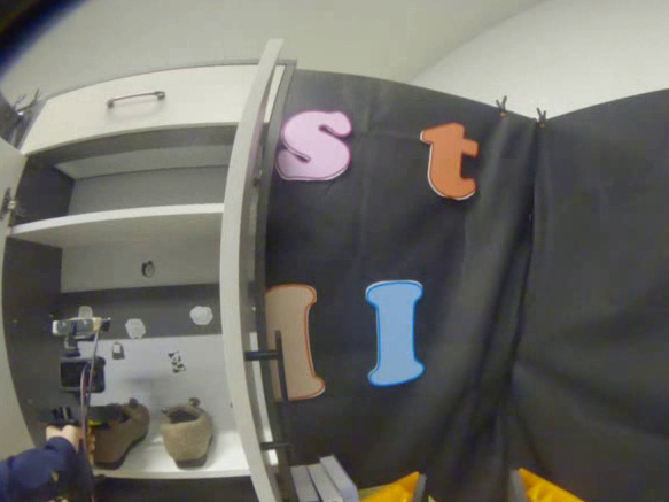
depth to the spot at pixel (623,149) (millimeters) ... 748
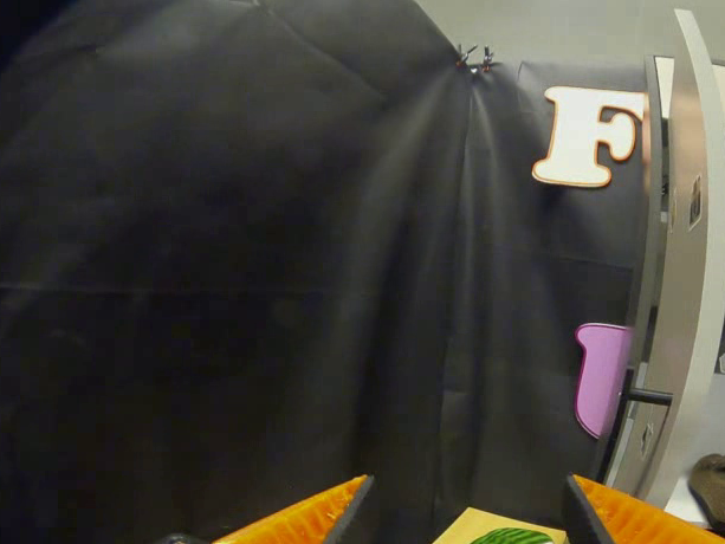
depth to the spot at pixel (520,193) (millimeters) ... 780
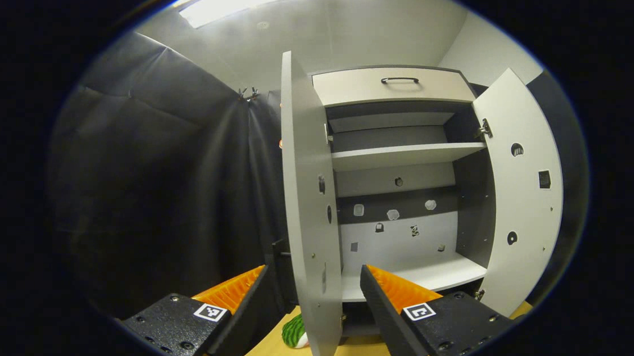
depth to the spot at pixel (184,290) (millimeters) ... 321
